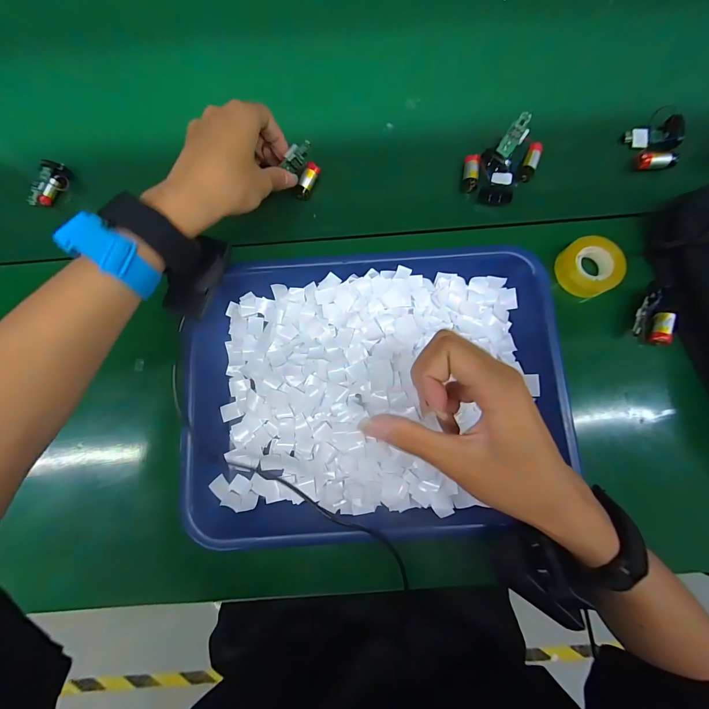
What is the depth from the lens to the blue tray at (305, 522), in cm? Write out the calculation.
Edges: (181, 402), (570, 405)
Real span across the view: about 36.3 cm
Apparent span = sqrt((570 - 181)^2 + (405 - 402)^2) = 389 px
Focal length: about 320 px
Distance = focal length * real span / apparent span = 320 * 36.3 / 389 = 29.9 cm
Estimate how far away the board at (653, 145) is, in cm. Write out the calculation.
Edges: (622, 142), (685, 121)
Real span across the view: about 7.1 cm
Apparent span = sqrt((685 - 622)^2 + (142 - 121)^2) = 66 px
Distance = focal length * real span / apparent span = 320 * 7.1 / 66 = 34.4 cm
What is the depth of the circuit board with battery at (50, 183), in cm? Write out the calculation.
Edges: (58, 162), (41, 206)
Real span across the view: about 5.1 cm
Apparent span = sqrt((58 - 41)^2 + (206 - 162)^2) = 47 px
Distance = focal length * real span / apparent span = 320 * 5.1 / 47 = 34.7 cm
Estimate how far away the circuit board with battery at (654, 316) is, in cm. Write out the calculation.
Edges: (654, 287), (654, 345)
Real span across the view: about 5.6 cm
Apparent span = 345 - 287 = 58 px
Distance = focal length * real span / apparent span = 320 * 5.6 / 58 = 30.9 cm
